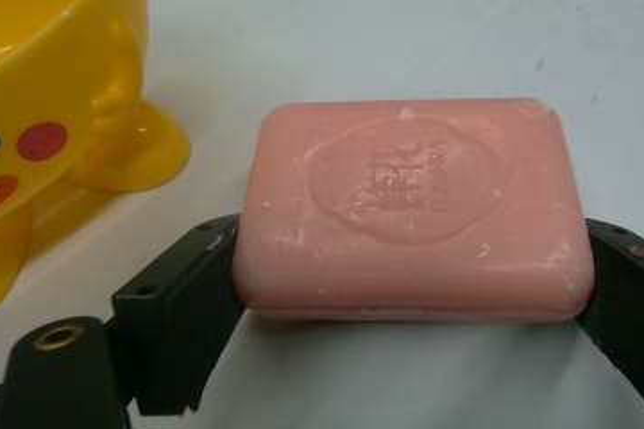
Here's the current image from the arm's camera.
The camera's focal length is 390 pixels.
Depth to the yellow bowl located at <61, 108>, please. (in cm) 8.1 cm
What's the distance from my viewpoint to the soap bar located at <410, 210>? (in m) 0.079 m
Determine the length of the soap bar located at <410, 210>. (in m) 0.070 m
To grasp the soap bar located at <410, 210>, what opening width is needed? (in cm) 4.9 cm
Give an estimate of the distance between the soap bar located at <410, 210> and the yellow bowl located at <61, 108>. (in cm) 7.6 cm
